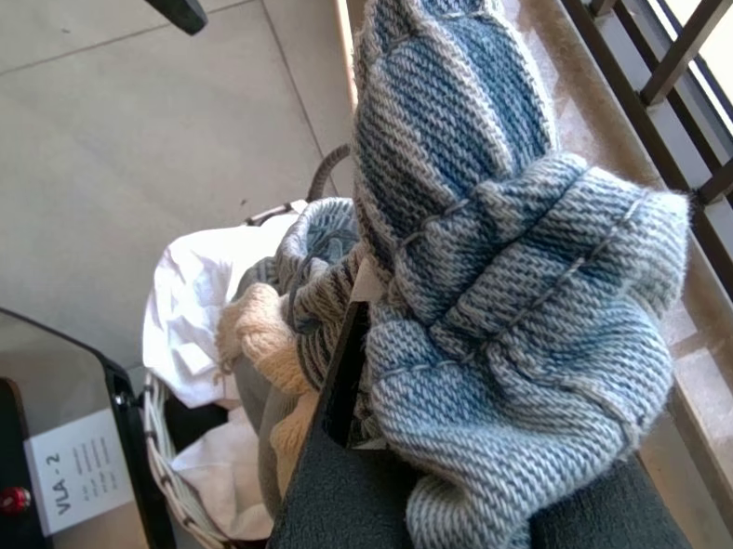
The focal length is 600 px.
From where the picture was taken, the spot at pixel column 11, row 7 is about 1.186m away.
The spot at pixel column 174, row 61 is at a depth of 1.134m.
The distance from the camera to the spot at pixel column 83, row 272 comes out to 0.995m.
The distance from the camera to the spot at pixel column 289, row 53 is 1.129m.
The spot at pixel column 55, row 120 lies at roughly 1.096m from the camera.
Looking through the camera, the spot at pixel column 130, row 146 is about 1.074m away.
